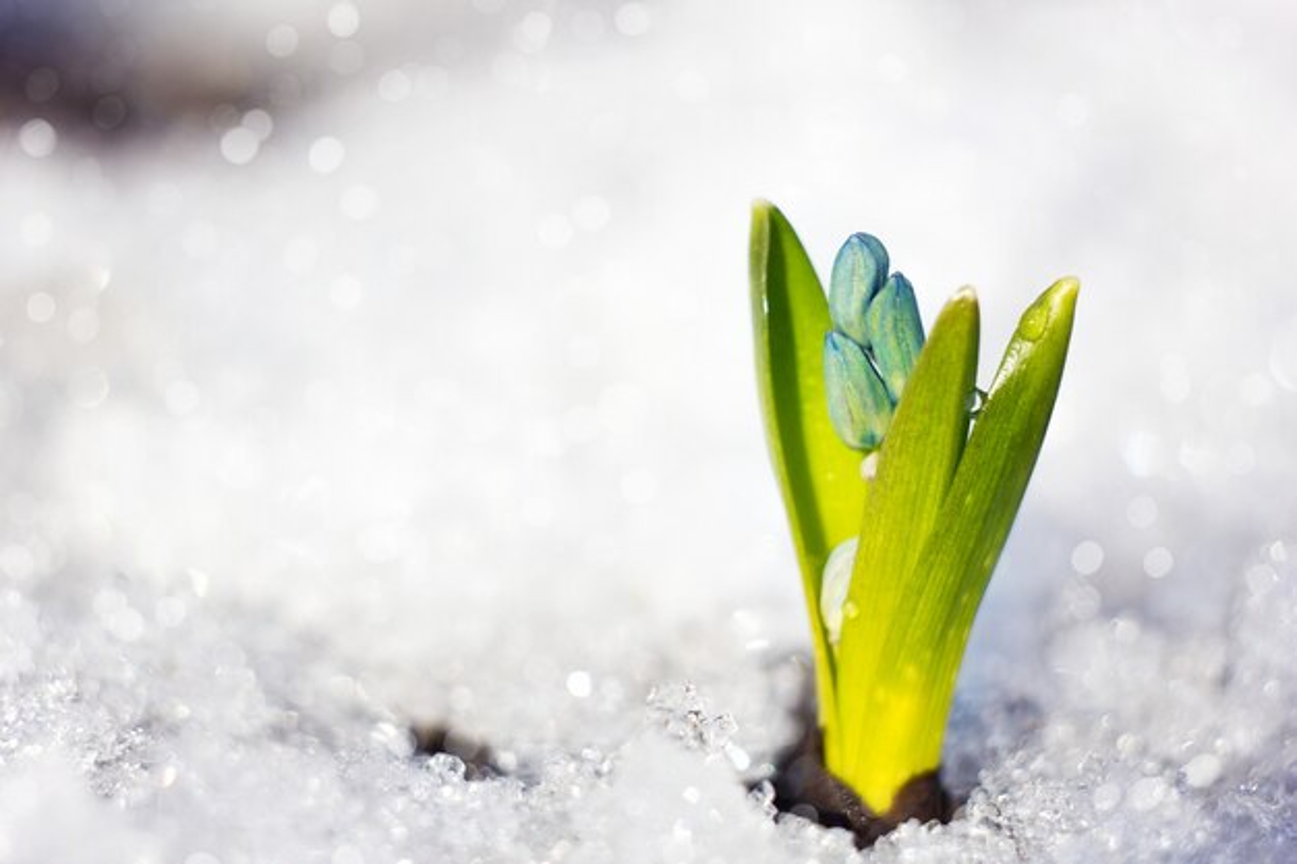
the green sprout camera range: 26.3 centimeters
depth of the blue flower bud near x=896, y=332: 26.3 centimeters
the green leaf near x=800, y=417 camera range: 28.6 centimeters
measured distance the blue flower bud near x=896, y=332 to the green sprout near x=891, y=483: 1.7 centimeters
